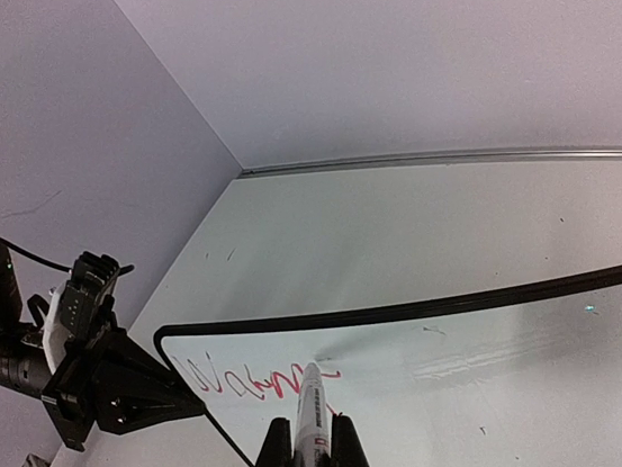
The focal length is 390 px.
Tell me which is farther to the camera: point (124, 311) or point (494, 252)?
point (124, 311)

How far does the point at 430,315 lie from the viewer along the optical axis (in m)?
0.14

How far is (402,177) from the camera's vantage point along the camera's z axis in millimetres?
551

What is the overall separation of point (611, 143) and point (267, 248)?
0.52 m

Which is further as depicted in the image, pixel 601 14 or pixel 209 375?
pixel 601 14

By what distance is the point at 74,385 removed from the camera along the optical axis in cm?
20.9

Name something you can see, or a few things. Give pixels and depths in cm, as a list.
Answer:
- white marker (313, 410): 9.0 cm

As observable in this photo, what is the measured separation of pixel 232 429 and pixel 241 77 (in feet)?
1.85

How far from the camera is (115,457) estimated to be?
44.7 centimetres

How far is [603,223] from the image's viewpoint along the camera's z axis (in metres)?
0.33

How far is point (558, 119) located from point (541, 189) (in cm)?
10.5

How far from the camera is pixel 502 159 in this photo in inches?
18.71

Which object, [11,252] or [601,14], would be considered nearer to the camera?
[601,14]

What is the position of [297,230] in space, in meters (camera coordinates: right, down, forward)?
(-0.020, -0.005, 0.588)

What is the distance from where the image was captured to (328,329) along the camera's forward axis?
16.5cm

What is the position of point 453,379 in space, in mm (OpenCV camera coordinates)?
(63, 64, 154)

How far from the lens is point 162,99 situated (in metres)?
0.70

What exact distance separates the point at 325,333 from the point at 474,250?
294 mm
